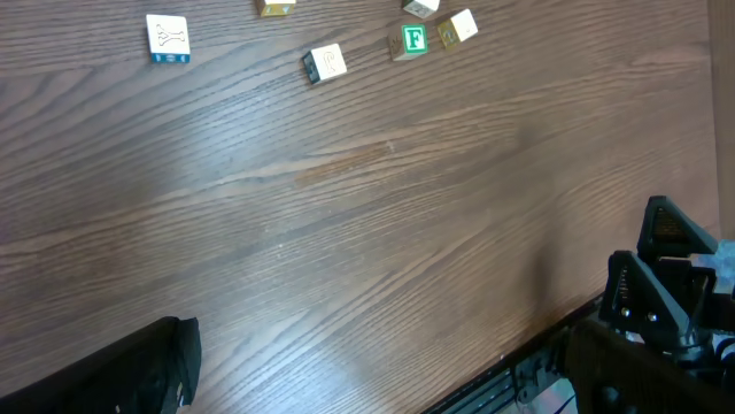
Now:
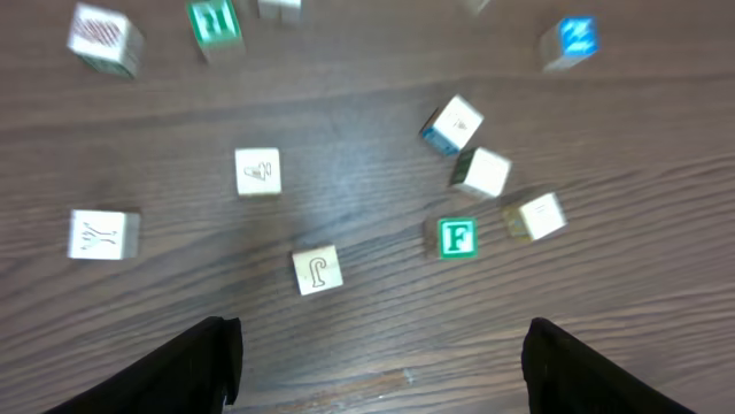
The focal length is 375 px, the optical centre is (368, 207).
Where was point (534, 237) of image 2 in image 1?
[460, 42]
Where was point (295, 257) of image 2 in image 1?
[313, 51]
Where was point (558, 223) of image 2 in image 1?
[475, 29]
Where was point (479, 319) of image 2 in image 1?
[429, 105]
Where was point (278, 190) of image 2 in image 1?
[294, 1]
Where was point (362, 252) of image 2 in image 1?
[350, 58]
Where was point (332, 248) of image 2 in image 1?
[336, 45]
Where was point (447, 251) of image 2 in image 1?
[409, 48]
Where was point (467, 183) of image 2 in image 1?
[416, 1]
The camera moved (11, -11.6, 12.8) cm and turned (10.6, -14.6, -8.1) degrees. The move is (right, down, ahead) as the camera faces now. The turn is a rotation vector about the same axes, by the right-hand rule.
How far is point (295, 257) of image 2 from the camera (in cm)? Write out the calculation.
Match in image 1: (313, 51)
Lens distortion: small
With the camera's turn undone = (313, 51) rotated by (-10.6, 14.6, 8.1) degrees = (426, 128)
Disparity in x = 426 - 295 = 131 px
Pixels from centre = 426 - 368 = 58 px
Depth = (focal length × move right - pixels from centre × move ahead) / disparity = (375 × 11 - 58 × 12.8) / 131 = (4125 - 742.4) / 131 = 3382.6 / 131 = 25.8 cm
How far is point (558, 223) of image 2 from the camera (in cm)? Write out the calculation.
Match in image 1: (475, 29)
Lens distortion: small
With the camera's turn undone = (475, 29) rotated by (-10.6, 14.6, 8.1) degrees = (599, 117)
Disparity in y = 117 - 223 = -106 px
Pixels from centre = 117 - 207 = -90 px
Depth = (focal length × move down - pixels from centre × move ahead) / disparity = (375 × (-11.6) - (-90) × 12.8) / (-106) = (-4350 - (-1152)) / (-106) = -3198 / (-106) = 30.2 cm
